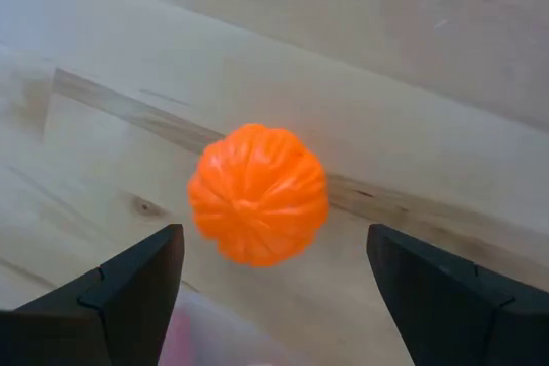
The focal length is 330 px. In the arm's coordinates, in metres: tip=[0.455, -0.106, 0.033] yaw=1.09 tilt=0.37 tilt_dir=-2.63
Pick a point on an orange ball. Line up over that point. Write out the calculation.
Orange ball: pixel (257, 193)
Spot straight below the gripper: (287, 235)
Error right in the image: about -0.011 m
Error up in the image: about 0.014 m
Image right, in the arm's axes = (cos(yaw), sin(yaw)) = (cos(1.09), sin(1.09)) = (0.462, 0.887)
Image up, in the arm's axes = (-sin(yaw), cos(yaw)) = (-0.887, 0.462)
Move = error right * image right + error up * image up = -0.011 * (0.462, 0.887) + 0.014 * (-0.887, 0.462) = (-0.018, -0.003) m
Goal = tip + move = (0.455, -0.106) + (-0.018, -0.003) = (0.437, -0.109) m
Length of the move = sqrt((-0.018)^2 + (-0.003)^2) = 0.018 m
Lined up to begin with (within 0.02 m)? 0.018 < 0.02, so yes
